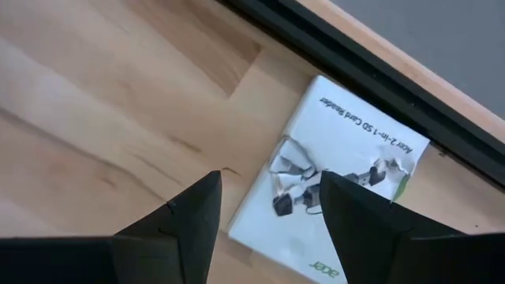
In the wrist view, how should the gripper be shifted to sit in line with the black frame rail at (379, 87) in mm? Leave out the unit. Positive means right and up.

+72, +30

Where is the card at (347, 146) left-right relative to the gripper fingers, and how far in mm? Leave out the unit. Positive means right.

+52

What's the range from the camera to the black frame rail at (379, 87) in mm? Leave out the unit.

165

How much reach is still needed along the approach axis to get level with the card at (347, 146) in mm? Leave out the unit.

58

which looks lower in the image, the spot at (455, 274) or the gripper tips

the spot at (455, 274)

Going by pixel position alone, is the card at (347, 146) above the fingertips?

yes

